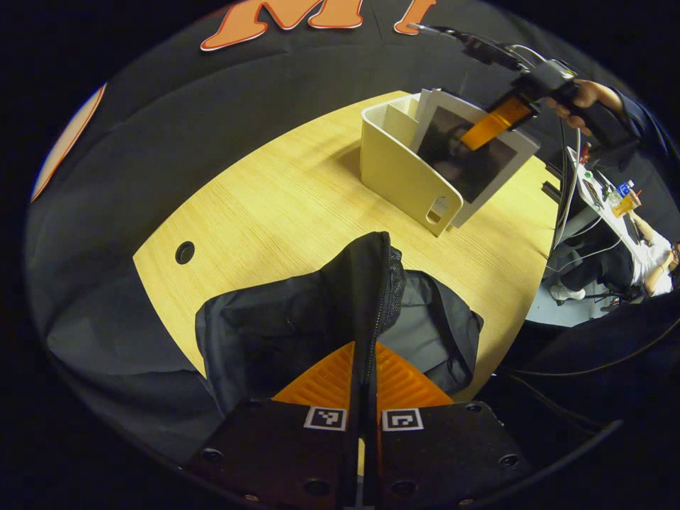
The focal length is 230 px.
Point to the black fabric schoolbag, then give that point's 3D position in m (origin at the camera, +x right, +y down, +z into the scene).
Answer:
[363,283], at (0.016, 0.022, 0.154)

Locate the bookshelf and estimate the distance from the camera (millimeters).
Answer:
[399,166], 336 millimeters

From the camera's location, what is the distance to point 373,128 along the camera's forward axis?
0.303 meters

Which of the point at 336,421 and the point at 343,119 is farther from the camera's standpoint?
the point at 343,119

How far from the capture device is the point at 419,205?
37.7 cm

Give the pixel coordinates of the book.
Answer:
[473,159]

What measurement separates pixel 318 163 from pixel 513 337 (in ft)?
1.983

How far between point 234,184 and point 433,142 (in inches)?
17.34

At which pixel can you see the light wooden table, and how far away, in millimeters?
[264,205], 449 millimeters

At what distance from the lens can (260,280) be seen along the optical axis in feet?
1.263

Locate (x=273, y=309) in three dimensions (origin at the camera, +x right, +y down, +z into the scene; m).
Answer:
(-0.099, 0.090, 0.317)

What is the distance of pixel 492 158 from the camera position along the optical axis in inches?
8.25

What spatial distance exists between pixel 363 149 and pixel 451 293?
1.048ft

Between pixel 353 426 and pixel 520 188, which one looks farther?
pixel 520 188

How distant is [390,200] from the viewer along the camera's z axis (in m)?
0.436

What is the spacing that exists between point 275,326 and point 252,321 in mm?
36

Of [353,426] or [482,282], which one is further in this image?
[482,282]

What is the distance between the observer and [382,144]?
32.1 centimetres

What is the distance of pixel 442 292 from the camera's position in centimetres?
31.8

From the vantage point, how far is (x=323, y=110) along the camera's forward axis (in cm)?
55.2

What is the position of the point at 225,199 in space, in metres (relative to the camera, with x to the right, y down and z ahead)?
(-0.265, -0.145, 0.462)
